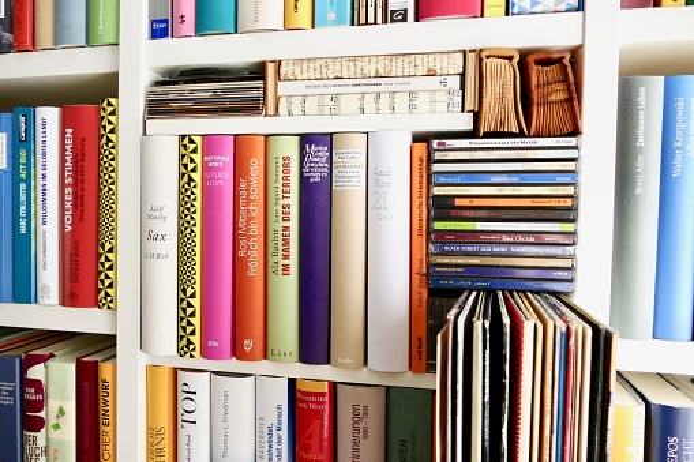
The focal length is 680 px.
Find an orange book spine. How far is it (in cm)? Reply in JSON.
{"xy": [420, 255], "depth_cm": 62.9}
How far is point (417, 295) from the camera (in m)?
0.629
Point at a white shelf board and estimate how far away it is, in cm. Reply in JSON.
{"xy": [371, 41], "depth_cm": 63.0}
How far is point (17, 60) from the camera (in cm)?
70.4
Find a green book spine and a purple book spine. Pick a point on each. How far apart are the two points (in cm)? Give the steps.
Green book spine: at (282, 247), depth ≈ 64.8 cm
Purple book spine: at (315, 250), depth ≈ 64.0 cm
Gap across the image ≈ 3.2 cm
Depth gap = 64.8 - 64.0 = 0.8 cm
Straight-line distance = √(gap across the image² + depth gap²) = √(3.2² + 0.8²) = 3.3 cm
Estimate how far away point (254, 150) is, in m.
0.649
